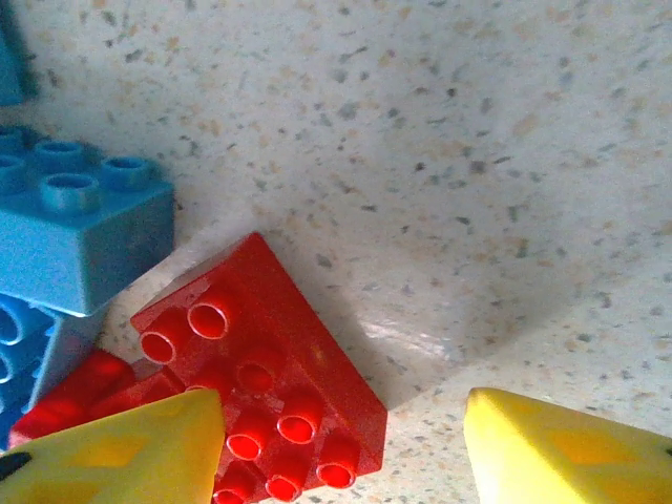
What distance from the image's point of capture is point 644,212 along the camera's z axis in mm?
82

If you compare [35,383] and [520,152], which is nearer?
[520,152]

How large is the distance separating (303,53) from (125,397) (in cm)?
9.5

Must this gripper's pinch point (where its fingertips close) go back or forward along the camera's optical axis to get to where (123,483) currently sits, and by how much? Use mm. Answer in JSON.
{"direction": "back", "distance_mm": 37}

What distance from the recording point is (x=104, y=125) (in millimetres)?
96

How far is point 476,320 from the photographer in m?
0.099

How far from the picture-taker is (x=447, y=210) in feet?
0.293

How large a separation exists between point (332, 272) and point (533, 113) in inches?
2.16

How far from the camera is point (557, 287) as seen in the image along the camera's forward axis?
3.61 inches

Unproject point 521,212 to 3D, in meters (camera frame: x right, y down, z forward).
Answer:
(0.039, -0.009, 0.086)

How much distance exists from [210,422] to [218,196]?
0.051 metres

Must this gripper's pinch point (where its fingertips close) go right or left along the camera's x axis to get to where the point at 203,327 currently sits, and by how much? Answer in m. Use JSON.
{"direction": "left", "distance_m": 0.030}

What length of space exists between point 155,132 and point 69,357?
0.215 ft

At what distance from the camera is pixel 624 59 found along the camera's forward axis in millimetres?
72

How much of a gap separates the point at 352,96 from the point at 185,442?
0.073 metres

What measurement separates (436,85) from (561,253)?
0.045 meters

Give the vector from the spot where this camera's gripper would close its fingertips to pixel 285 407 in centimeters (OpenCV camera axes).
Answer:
(-1.3, 0.0, 0.1)

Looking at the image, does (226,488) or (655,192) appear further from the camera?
(226,488)

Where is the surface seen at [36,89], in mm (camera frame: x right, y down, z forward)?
(-71, -39, 95)

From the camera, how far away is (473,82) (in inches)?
3.07

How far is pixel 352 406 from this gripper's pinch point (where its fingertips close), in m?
0.009

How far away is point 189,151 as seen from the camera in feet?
0.311

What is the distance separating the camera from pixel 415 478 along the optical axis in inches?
4.95

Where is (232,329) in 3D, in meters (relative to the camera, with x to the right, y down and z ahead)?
(-0.023, 0.016, 0.090)
